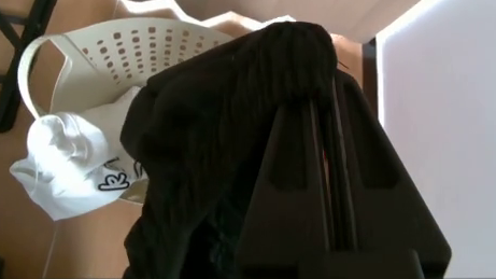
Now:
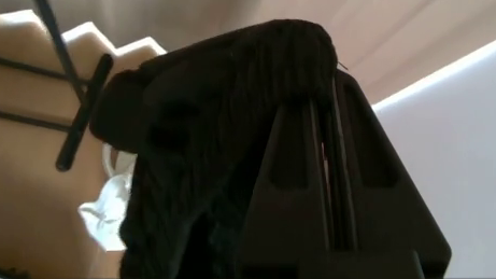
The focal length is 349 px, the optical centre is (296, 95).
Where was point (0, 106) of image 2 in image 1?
out of view
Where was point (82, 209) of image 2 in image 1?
[14, 170]
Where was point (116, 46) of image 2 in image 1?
out of view
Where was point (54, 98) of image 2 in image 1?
out of view
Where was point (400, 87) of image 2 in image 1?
[413, 5]
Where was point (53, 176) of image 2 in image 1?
out of view
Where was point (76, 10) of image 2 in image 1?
out of view
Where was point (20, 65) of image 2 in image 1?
out of view
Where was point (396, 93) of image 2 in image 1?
[408, 13]
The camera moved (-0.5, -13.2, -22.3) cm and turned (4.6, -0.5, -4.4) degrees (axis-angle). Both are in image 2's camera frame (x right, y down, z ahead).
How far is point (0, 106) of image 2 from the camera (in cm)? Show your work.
Match in image 1: out of view, so can't triangulate
Depth by eye: about 104.5 cm
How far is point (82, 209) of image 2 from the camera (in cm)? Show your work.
Match in image 1: (14, 170)
Lens distortion: too large to triangulate
Depth by eye: about 84.0 cm
